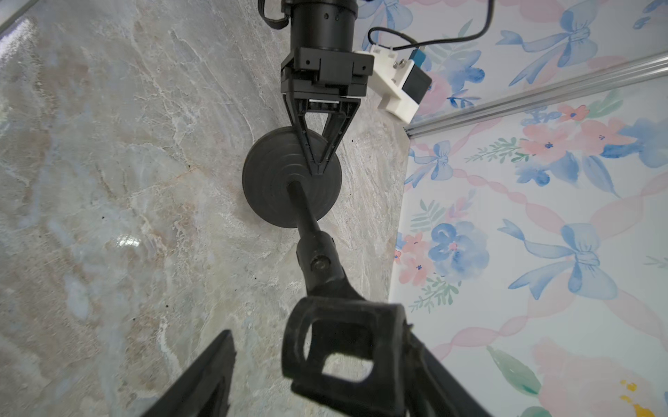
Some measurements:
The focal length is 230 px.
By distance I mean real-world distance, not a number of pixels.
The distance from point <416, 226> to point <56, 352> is 719 mm.
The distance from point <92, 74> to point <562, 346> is 777 mm.
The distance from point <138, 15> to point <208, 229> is 217 mm.
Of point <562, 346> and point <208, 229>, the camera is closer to point <208, 229>.
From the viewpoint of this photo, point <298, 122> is 214 mm away.
